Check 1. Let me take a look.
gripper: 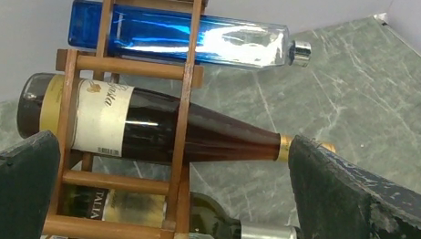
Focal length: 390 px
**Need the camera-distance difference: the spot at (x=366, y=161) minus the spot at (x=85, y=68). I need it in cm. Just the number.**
25.6

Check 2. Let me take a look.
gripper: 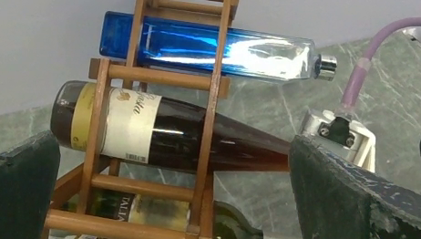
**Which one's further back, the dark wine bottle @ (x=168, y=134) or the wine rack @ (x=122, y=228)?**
dark wine bottle

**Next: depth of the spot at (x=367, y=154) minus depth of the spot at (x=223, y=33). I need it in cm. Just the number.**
-17.6

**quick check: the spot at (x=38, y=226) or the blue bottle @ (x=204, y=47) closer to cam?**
spot at (x=38, y=226)

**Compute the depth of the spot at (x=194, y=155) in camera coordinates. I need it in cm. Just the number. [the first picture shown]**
40.0

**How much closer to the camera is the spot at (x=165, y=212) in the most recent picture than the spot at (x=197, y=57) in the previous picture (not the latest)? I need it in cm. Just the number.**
10.3

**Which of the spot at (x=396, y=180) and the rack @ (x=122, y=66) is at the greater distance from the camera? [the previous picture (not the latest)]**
spot at (x=396, y=180)

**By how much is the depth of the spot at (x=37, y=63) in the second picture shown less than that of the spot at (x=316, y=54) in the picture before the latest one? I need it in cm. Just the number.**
18.3

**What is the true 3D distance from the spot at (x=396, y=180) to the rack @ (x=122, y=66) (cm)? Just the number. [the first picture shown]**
44.1

